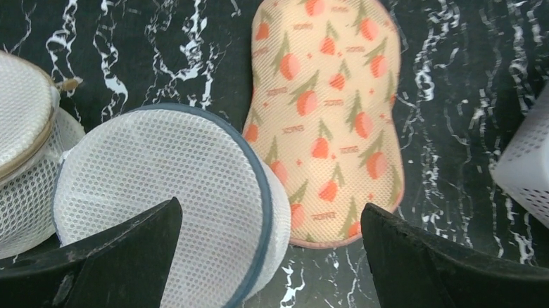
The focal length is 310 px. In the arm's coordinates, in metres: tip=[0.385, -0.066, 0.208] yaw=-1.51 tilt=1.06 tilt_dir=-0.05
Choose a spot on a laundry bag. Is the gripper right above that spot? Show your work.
Laundry bag: at (29, 130)
Going straight down, the gripper lands at: (255, 213)
Gap right in the image: about -0.169 m
Gap up in the image: about 0.063 m
Image right, in the arm's axes = (cos(yaw), sin(yaw)) = (cos(-1.51), sin(-1.51)) = (0.061, -0.998)
Image up, in the arm's axes = (-sin(yaw), cos(yaw)) = (0.998, 0.061)
Move = gap right * image right + gap up * image up = -0.169 * (0.061, -0.998) + 0.063 * (0.998, 0.061) = (0.053, 0.173) m
New position = tip + move = (0.385, -0.066) + (0.053, 0.173) = (0.438, 0.107) m
Distance to move = sqrt(0.053^2 + 0.173^2) = 0.181 m
Lined up (within 0.02 m)? 0.181 >= 0.02, so no
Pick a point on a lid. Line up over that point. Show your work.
Lid: at (18, 91)
Going straight down, the gripper lands at: (255, 213)
Gap right in the image: about -0.193 m
Gap up in the image: about 0.103 m
Image right, in the arm's axes = (cos(yaw), sin(yaw)) = (cos(-1.51), sin(-1.51)) = (0.061, -0.998)
Image up, in the arm's axes = (-sin(yaw), cos(yaw)) = (0.998, 0.061)
Move = gap right * image right + gap up * image up = -0.193 * (0.061, -0.998) + 0.103 * (0.998, 0.061) = (0.091, 0.199) m
New position = tip + move = (0.385, -0.066) + (0.091, 0.199) = (0.476, 0.133) m
Distance to move = sqrt(0.091^2 + 0.199^2) = 0.219 m
Lined up before the move (within 0.02 m)? 0.219 >= 0.02, so no
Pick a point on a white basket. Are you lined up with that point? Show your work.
White basket: at (524, 171)
Going straight down, the gripper lands at: (255, 213)
Gap right in the image: about 0.306 m
Gap up in the image: about 0.052 m
Image right, in the arm's axes = (cos(yaw), sin(yaw)) = (cos(-1.51), sin(-1.51)) = (0.061, -0.998)
Image up, in the arm's axes = (-sin(yaw), cos(yaw)) = (0.998, 0.061)
Move = gap right * image right + gap up * image up = 0.306 * (0.061, -0.998) + 0.052 * (0.998, 0.061) = (0.071, -0.302) m
New position = tip + move = (0.385, -0.066) + (0.071, -0.302) = (0.456, -0.368) m
Distance to move = sqrt(0.071^2 + (-0.302)^2) = 0.310 m
Lined up (within 0.02 m)? 0.310 >= 0.02, so no
